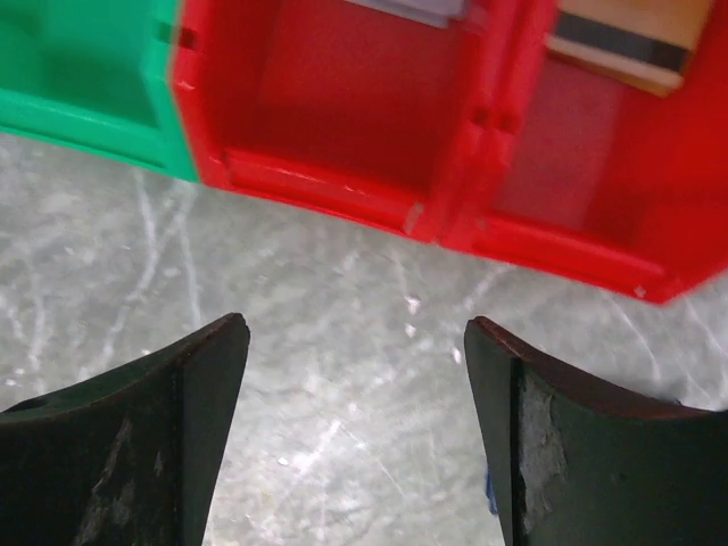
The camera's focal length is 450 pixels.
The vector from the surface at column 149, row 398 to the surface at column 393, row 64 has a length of 209 mm.
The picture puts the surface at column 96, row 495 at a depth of 69 mm.
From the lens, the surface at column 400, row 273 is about 257 mm away.
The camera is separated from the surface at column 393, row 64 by 236 mm.
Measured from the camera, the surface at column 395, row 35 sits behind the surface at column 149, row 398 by 148 mm.
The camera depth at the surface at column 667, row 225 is 222 mm.
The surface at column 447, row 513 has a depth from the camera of 285 mm.
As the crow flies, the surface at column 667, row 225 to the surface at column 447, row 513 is 214 mm.
